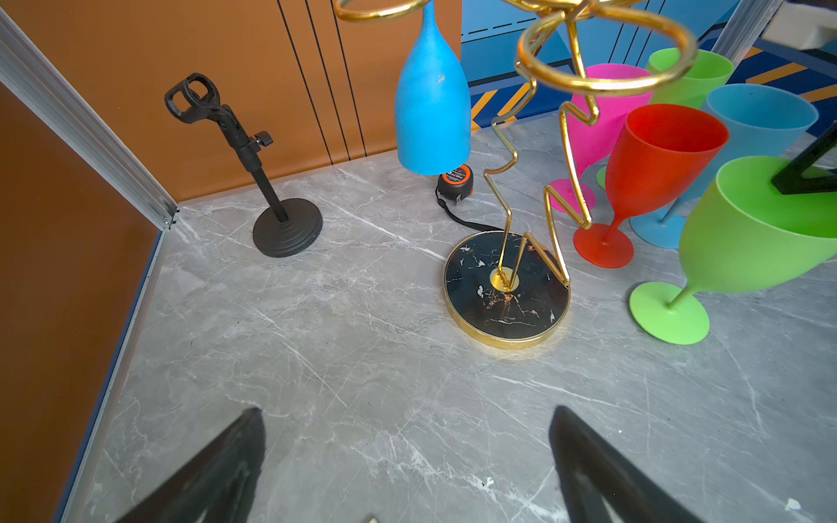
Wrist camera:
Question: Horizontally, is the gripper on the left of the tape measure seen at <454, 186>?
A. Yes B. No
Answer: A.

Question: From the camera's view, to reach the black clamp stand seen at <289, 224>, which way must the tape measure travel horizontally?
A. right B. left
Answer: B.

